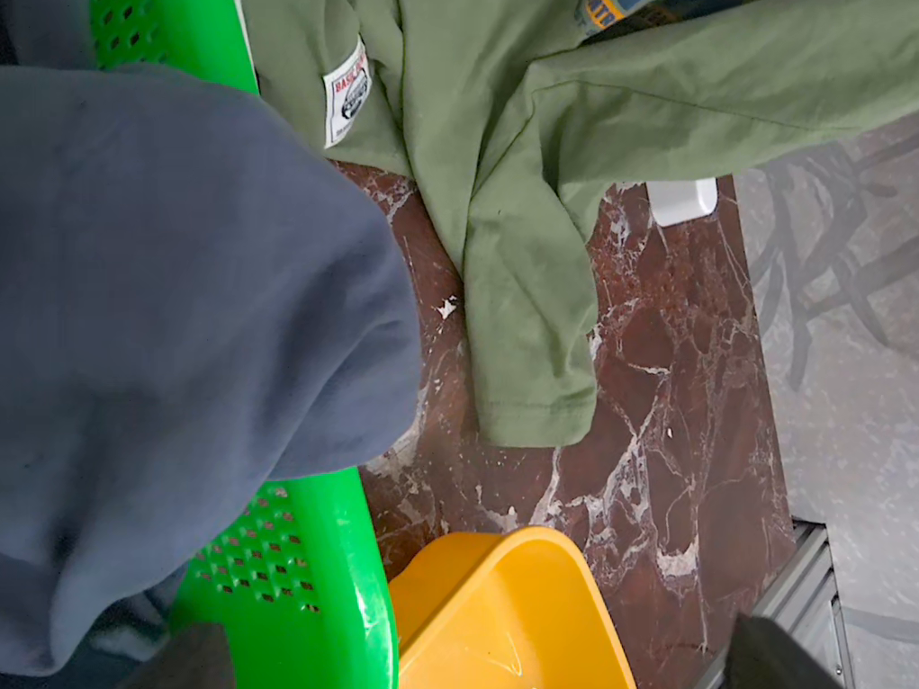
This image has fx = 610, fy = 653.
[INFO] forward reach from the gripper tips to the bright green perforated plastic basket at (286, 579) (centimetres): 7
[INFO] the small white label at (352, 77) forward separation from the jaw tips along the gripper's pointing direction (centimetres): 23
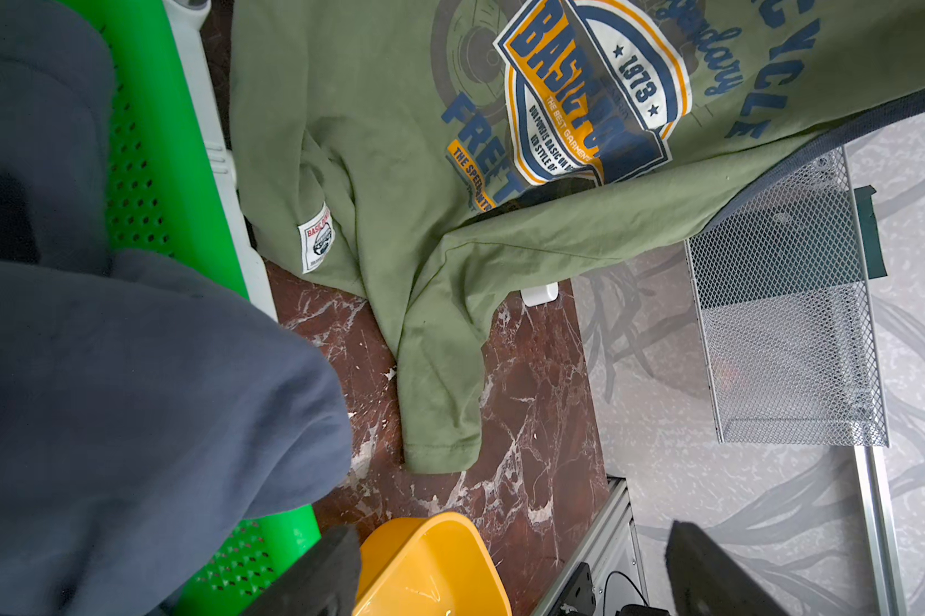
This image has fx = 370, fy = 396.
[INFO] forward reach from the gripper tips to the bright green perforated plastic basket at (164, 204) (centimetres): 10
[INFO] the small white label at (316, 230) forward separation from the jaw tips along the gripper's pointing direction (centimetres): 19
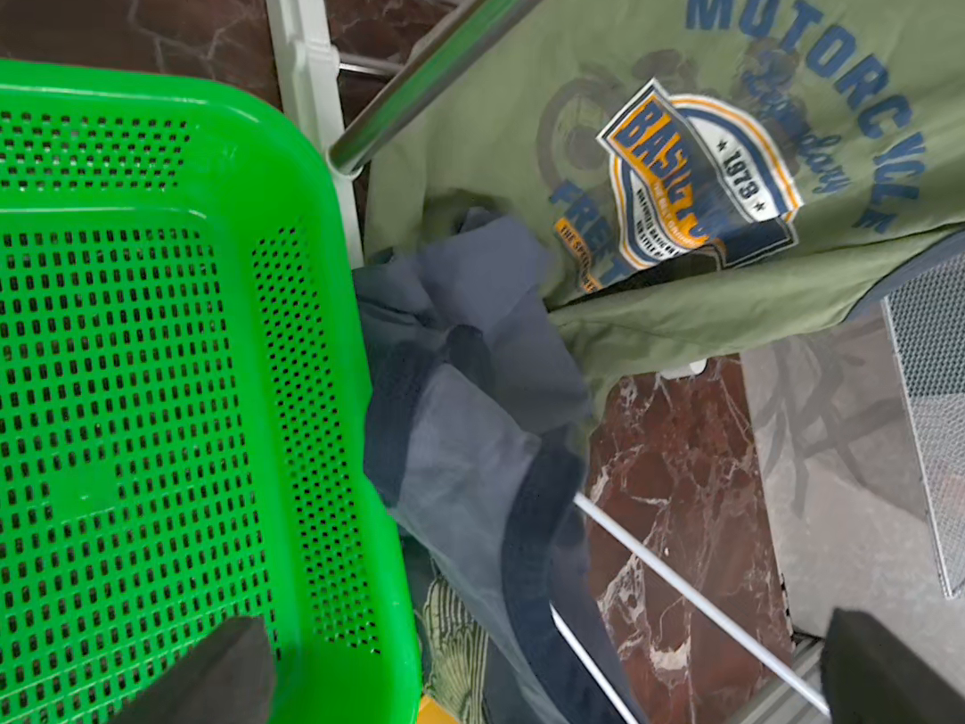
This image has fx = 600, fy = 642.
[INFO] forward reach from the gripper tips to the green basket at (35, 388) (centimetres): 21
